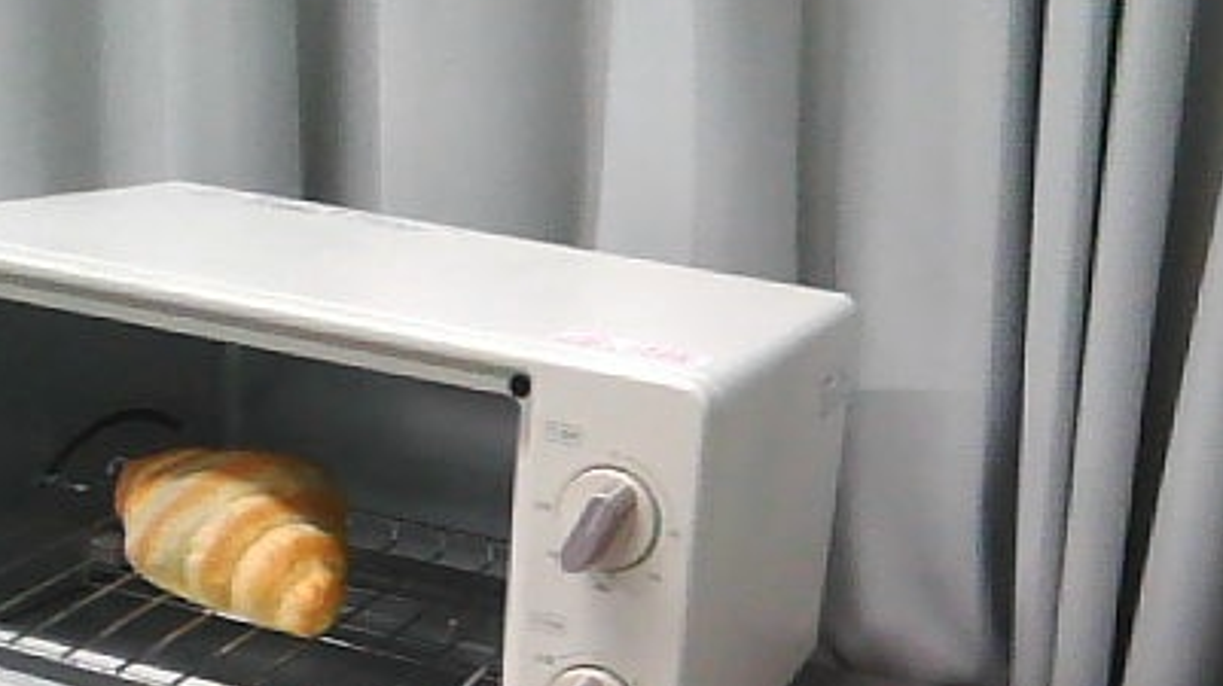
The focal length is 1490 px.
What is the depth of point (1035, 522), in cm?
77.1
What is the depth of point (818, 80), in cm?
76.0
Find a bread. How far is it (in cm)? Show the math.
Position in the image: (233, 528)
Edges: (126, 535), (342, 547)
Apparent size = sqrt((342 - 126)^2 + (547 - 535)^2) = 216 px
Physical size ≈ 8.4 cm
Distance = focal length * physical size / apparent size = 1490 * 8.4 / 216 = 57.9 cm
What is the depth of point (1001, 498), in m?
0.799
